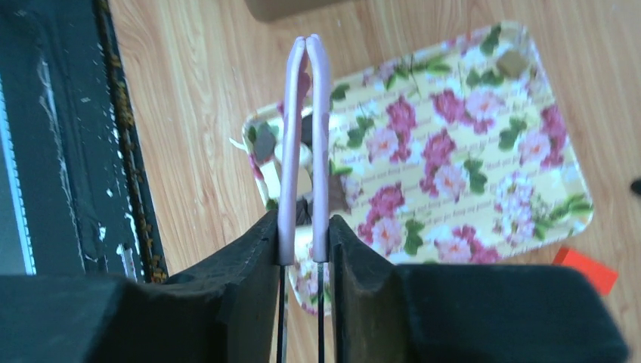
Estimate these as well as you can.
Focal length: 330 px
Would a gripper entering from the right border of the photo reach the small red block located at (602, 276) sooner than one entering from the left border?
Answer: yes
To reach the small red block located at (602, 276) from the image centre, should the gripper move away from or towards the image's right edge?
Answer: towards
